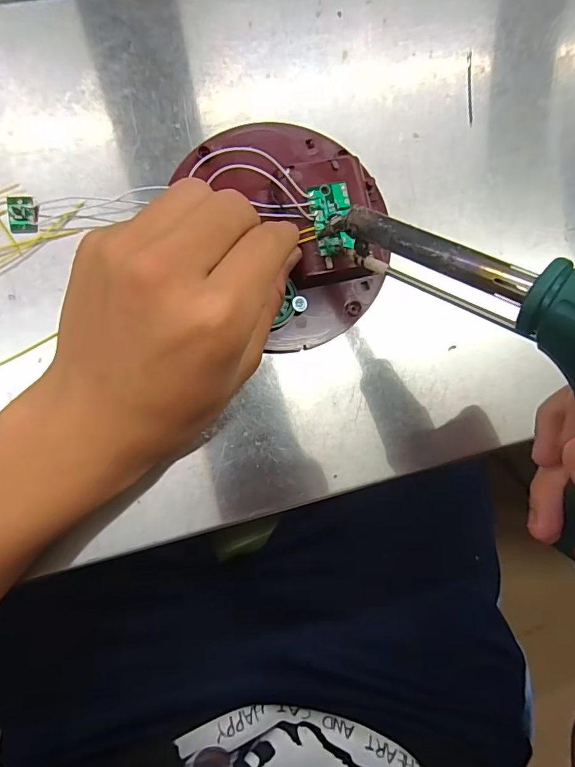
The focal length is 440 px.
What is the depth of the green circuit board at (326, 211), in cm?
21.8
